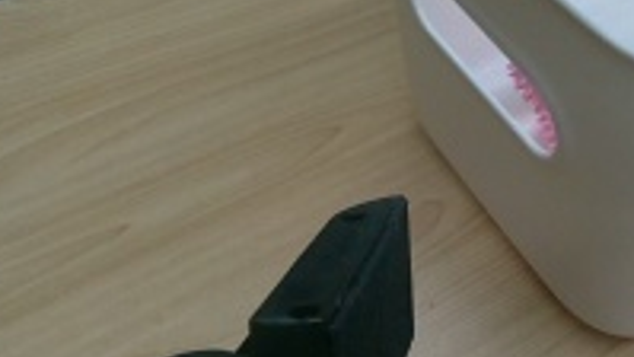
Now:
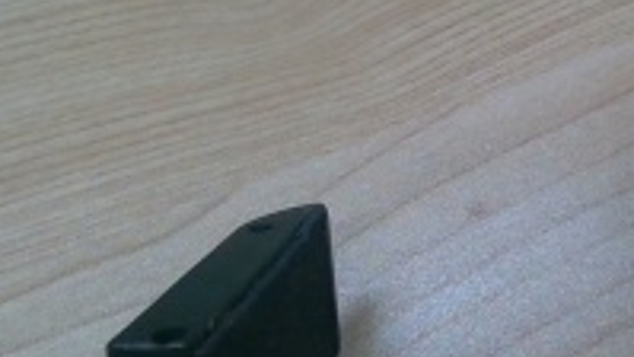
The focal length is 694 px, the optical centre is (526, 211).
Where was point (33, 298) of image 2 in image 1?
out of view
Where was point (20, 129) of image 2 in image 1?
out of view
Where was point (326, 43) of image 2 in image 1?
out of view
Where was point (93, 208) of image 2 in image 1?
out of view
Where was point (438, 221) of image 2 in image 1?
out of view
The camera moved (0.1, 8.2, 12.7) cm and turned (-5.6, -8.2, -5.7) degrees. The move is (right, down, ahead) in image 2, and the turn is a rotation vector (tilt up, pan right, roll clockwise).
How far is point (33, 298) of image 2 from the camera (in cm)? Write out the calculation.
In image 1: out of view, so can't triangulate
Depth ~ 10.7 cm
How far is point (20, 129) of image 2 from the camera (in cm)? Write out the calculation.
In image 1: out of view, so can't triangulate
Depth ~ 12.2 cm
